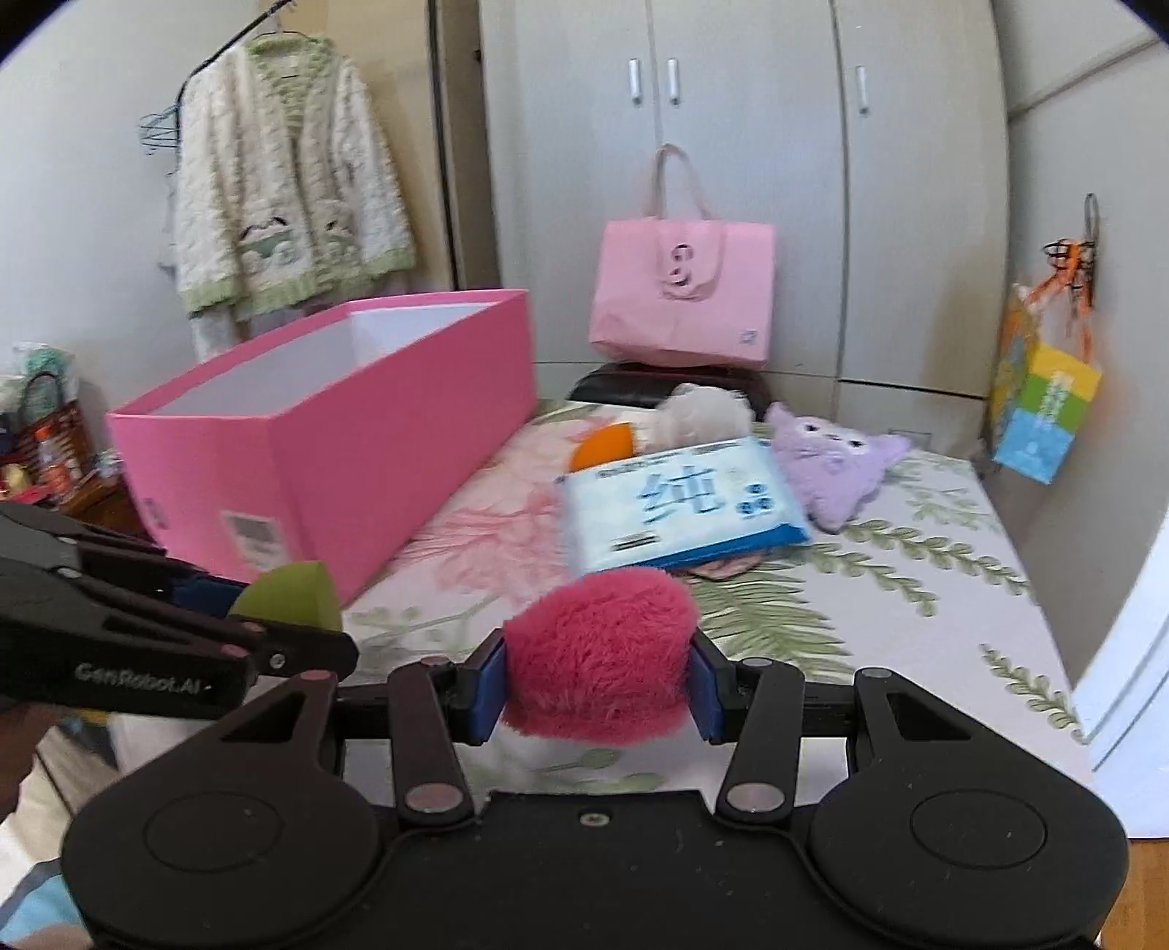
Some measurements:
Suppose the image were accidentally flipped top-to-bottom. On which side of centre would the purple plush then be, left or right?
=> Right
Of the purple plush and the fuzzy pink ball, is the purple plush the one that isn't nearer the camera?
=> Yes
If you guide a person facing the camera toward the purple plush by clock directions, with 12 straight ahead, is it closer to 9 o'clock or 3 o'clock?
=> 9 o'clock
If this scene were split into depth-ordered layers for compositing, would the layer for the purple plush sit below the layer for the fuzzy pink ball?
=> Yes
